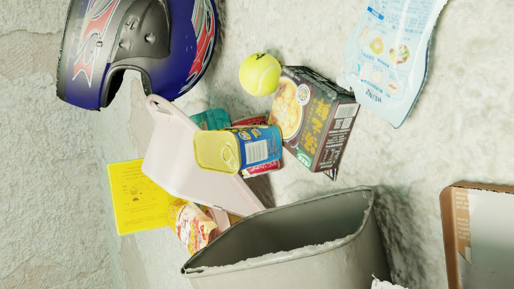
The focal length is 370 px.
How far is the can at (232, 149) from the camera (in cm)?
51.3
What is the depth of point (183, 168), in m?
0.588
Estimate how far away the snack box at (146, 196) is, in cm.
83.3
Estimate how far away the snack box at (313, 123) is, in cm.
49.5
